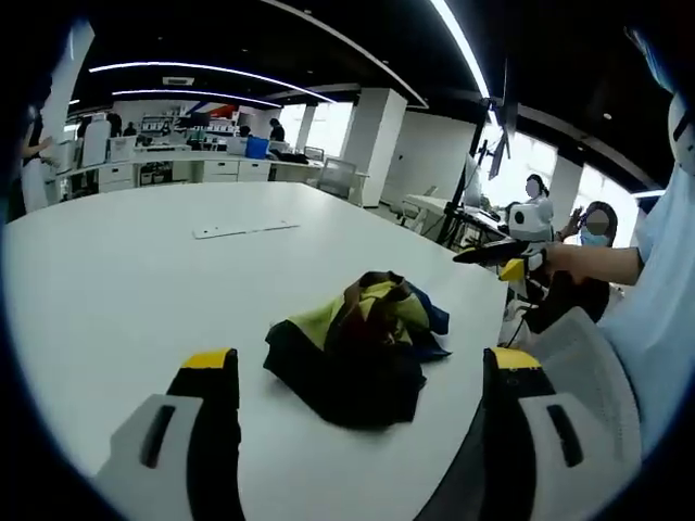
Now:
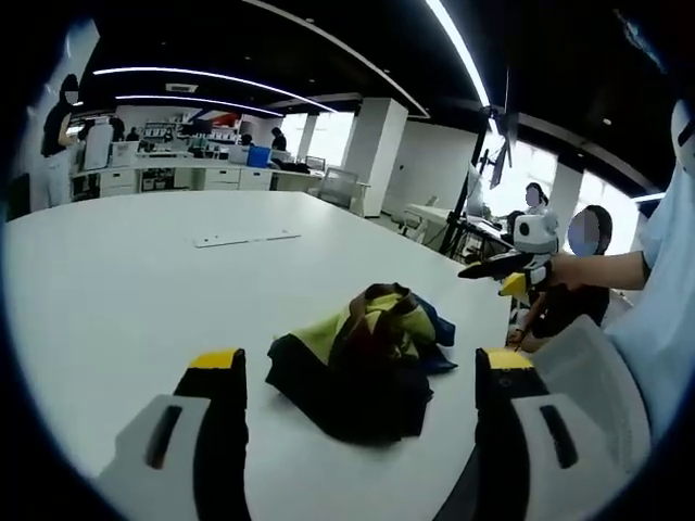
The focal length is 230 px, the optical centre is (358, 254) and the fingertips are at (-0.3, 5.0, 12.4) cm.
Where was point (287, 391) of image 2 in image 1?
[284, 376]
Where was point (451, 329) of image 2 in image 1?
[445, 317]
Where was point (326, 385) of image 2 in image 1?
[322, 370]
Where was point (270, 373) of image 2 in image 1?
[268, 359]
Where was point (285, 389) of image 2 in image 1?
[282, 374]
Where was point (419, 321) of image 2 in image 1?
[413, 309]
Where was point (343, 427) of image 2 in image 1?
[339, 412]
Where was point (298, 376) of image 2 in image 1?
[295, 361]
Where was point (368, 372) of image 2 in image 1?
[362, 358]
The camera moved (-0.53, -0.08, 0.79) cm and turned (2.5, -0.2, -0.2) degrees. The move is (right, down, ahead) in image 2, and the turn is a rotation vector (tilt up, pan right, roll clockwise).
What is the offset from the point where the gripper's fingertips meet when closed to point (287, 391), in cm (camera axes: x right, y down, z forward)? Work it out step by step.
In image 1: (284, 376)
Lens distortion: too large to triangulate
Depth by eye ~ 19.1 cm
Right of the camera ~ -7.1 cm
Down from the camera ~ 13.7 cm
From the fingertips = (right, down, depth) - fingertips = (-7.1, 13.7, 19.1) - (-0.3, 5.0, 12.4) = (-6.8, 8.7, 6.7) cm
Between the fingers? no
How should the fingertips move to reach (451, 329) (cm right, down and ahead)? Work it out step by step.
In image 1: (445, 317)
Lens distortion: small
With the camera's turn undone = (445, 317) rotated by (-2.5, 0.2, 0.2) degrees = (447, 328)
Parallax in x = 447 - 451 = -4 px, too small to triangulate
Depth by eye ~ 29.8 cm
Right of the camera ~ 13.3 cm
Down from the camera ~ 10.8 cm
From the fingertips = (right, down, depth) - fingertips = (13.3, 10.8, 29.8) - (-0.3, 5.0, 12.4) = (13.6, 5.8, 17.4) cm
Between the fingers? no
